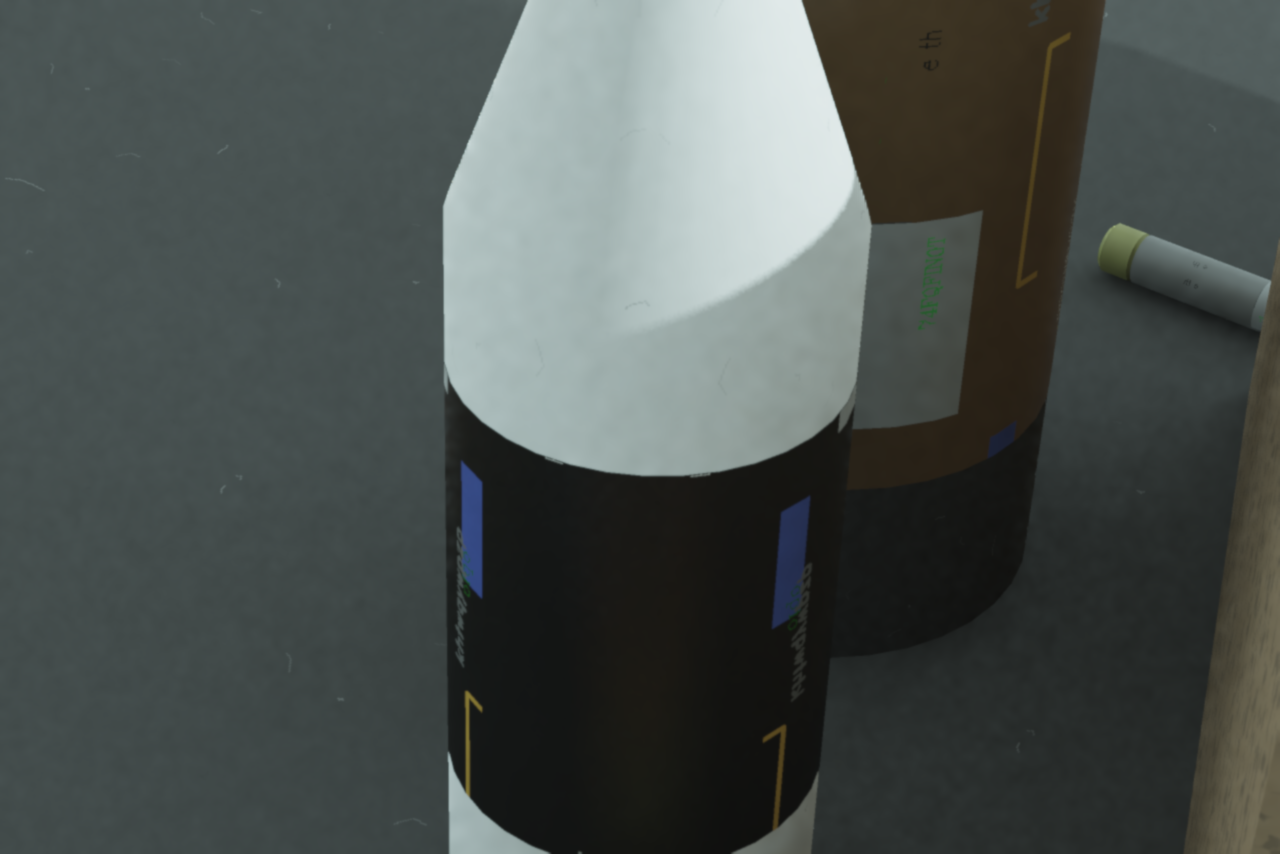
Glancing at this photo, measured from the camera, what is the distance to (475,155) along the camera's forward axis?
37.8 cm

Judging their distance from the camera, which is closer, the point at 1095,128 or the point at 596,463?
the point at 596,463

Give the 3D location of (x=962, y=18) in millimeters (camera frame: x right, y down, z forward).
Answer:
(52, -66, 448)

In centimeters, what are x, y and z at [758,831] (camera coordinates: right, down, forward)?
(1.8, 6.2, 42.7)

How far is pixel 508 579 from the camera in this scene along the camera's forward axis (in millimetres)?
398

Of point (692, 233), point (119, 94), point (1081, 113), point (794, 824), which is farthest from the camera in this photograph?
point (119, 94)

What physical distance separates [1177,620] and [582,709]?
0.17 meters

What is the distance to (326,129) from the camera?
2.226 feet

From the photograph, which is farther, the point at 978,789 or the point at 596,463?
the point at 978,789

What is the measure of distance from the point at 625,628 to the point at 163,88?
1.113ft

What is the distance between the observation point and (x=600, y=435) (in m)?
0.38

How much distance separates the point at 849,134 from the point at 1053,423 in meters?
0.15

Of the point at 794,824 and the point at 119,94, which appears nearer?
the point at 794,824

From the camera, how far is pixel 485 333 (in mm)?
378

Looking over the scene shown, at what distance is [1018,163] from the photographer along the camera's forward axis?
1.549 feet

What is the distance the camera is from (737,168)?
361 mm

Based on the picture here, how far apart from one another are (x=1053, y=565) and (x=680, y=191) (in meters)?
0.21

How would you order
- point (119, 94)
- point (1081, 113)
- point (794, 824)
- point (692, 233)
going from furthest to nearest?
point (119, 94)
point (1081, 113)
point (794, 824)
point (692, 233)

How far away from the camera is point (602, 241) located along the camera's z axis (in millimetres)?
362

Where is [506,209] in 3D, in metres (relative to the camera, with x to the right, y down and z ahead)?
(-0.018, -0.029, 0.369)

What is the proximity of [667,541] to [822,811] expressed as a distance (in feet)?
0.40

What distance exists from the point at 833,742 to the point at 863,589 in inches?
1.17

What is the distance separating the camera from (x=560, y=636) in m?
0.40
